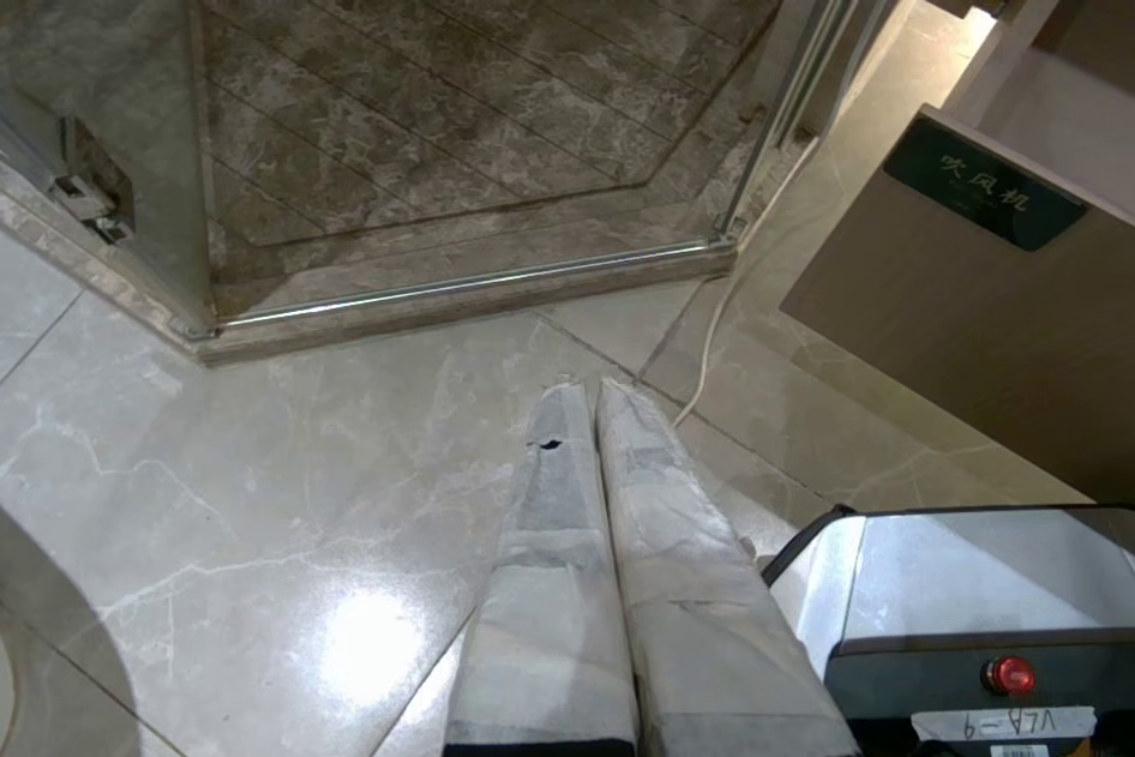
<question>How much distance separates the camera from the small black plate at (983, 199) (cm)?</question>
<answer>41.4 centimeters</answer>
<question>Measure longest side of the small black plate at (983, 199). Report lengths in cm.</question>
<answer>9.6 centimeters</answer>
